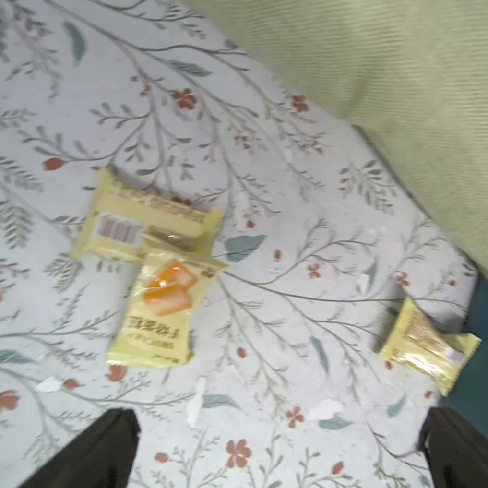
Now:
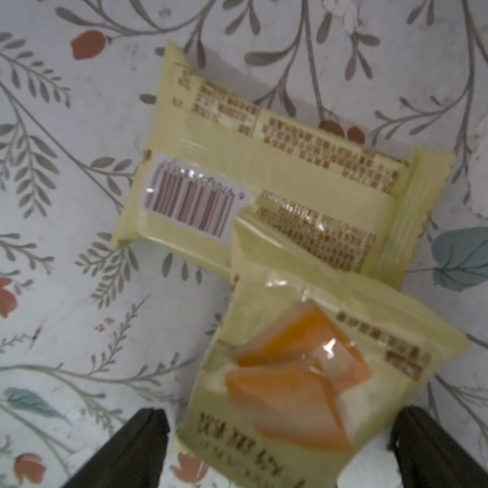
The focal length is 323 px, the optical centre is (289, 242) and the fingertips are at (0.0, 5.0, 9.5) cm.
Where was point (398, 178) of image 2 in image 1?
[204, 217]
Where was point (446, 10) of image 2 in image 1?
[218, 157]
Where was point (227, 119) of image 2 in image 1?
[134, 198]
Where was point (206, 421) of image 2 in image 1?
[132, 320]
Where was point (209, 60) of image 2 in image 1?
[118, 172]
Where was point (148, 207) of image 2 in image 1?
[99, 234]
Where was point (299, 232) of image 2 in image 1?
[167, 240]
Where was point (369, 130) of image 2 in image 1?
[193, 200]
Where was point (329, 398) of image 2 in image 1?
[183, 292]
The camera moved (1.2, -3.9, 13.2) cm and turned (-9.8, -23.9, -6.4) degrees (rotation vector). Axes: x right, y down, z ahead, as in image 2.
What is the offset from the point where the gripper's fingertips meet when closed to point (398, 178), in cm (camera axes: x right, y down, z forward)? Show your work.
Same point in image 1: (204, 217)
Lens distortion: small
Without the rotation = (204, 217) rotated by (9.8, 23.9, 6.4) degrees = (347, 159)
Parallax in x = 347 - 398 = -51 px
Pixels from centre = 347 - 289 = 58 px
Depth = (focal length × move right - pixels from centre × move ahead) / parallax = (323 × 1.2 - 58 × 13.2) / (-51) = (387.6 - 765.6) / (-51) = -378 / (-51) = 7.4 cm
Right of the camera = (x - centre x) × depth / focal length = (398 - 289) × 7.4 / 323 = 2.5 cm
Down from the camera = (y - centre y) × depth / focal length = (178 - 242) × 7.4 / 323 = -1.5 cm
Offset = (right, down, depth) - fingertips = (2.5, -1.5, 7.4) - (0.0, 5.0, 9.5) = (2.5, -6.5, -2.1) cm
Between the fingers? no
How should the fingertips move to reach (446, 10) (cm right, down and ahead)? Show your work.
Same point in image 1: (218, 157)
Lens distortion: small
Without the rotation = (218, 157) rotated by (9.8, 23.9, 6.4) degrees = (369, 93)
Parallax in y = 93 - 10 = 83 px
Pixels from centre = 93 - 242 = -149 px
Depth = (focal length × move down - pixels from centre × move ahead) / parallax = (323 × (-3.9) - (-149) × 13.2) / 83 = (-1259.7 - (-1966.8)) / 83 = 707.1 / 83 = 8.5 cm
Right of the camera ≈ 4.2 cm
Down from the camera ≈ -5.8 cm
Offset = (right, down, depth) - fingertips = (4.2, -5.8, 8.5) - (0.0, 5.0, 9.5) = (4.2, -10.8, -1.0) cm
Between the fingers? no
